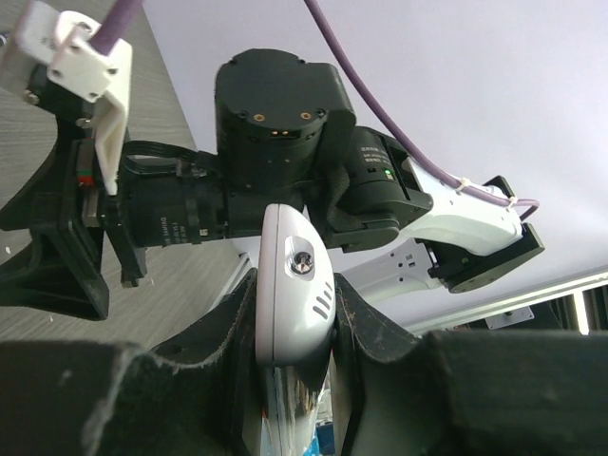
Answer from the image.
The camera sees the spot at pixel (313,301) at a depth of 8.5 cm.
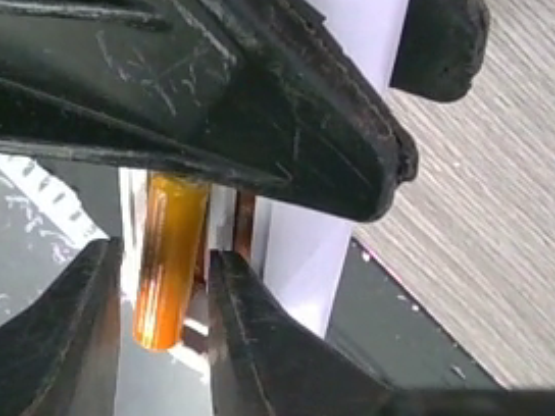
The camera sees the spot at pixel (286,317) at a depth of 10.5 cm.
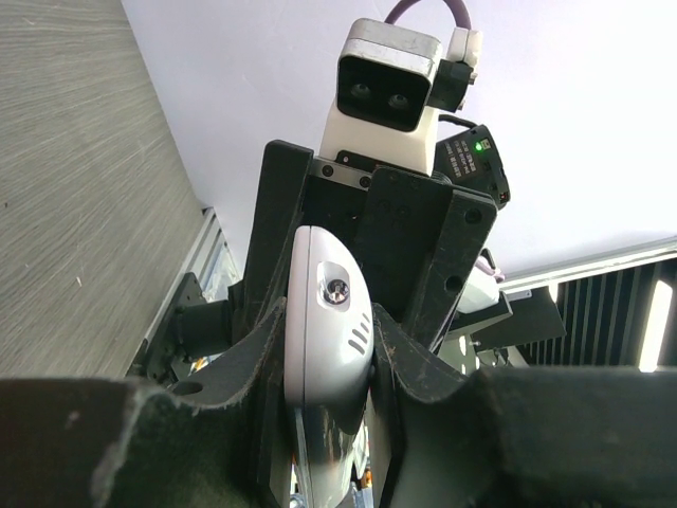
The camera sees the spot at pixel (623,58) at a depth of 67.2 cm.
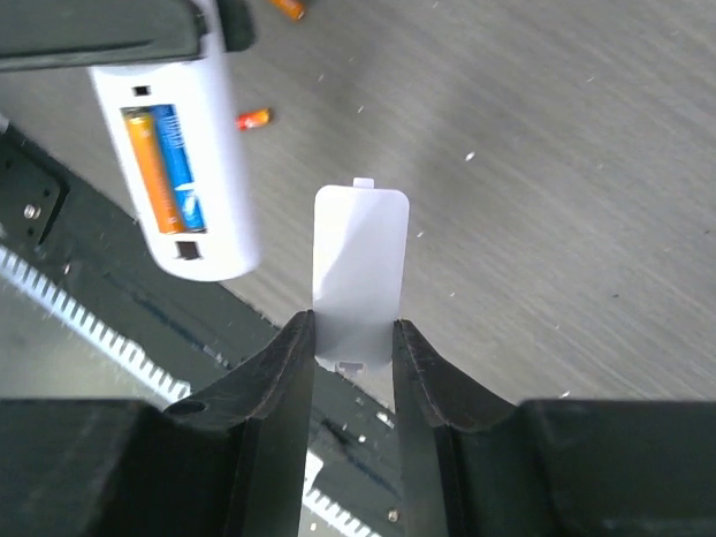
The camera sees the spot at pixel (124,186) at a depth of 35.9 cm.
